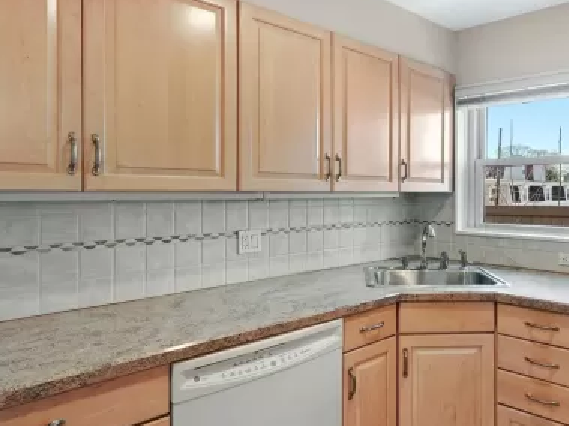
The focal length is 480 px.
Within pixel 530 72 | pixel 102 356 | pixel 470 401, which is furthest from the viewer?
pixel 530 72

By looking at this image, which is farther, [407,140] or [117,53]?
[407,140]

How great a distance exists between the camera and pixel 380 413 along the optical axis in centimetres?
202

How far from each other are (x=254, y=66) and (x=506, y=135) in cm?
168

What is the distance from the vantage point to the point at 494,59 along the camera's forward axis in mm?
2659

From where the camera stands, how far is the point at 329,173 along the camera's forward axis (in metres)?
2.20

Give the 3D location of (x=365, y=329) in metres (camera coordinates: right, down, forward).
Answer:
(0.34, 0.47, 1.94)

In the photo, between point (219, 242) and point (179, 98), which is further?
point (219, 242)

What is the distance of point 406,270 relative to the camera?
2651 mm

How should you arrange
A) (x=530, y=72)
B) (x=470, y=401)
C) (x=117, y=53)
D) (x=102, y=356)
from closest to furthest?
1. (x=102, y=356)
2. (x=117, y=53)
3. (x=470, y=401)
4. (x=530, y=72)

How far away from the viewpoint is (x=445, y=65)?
9.22 ft

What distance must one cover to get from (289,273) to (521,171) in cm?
151

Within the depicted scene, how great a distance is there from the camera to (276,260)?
2432 millimetres

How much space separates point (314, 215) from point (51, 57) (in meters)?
1.42

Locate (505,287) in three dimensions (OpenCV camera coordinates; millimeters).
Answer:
(1007, 341, 2048)

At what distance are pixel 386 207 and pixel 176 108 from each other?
5.14ft

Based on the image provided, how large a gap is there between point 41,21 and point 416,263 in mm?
2166

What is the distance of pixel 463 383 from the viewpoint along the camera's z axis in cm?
203

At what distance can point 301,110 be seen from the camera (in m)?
2.08

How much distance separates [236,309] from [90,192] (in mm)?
623

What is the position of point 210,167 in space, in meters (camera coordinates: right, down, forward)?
(-0.25, -0.17, 1.85)

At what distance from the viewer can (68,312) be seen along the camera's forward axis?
1870 millimetres

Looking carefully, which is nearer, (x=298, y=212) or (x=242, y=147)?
(x=242, y=147)
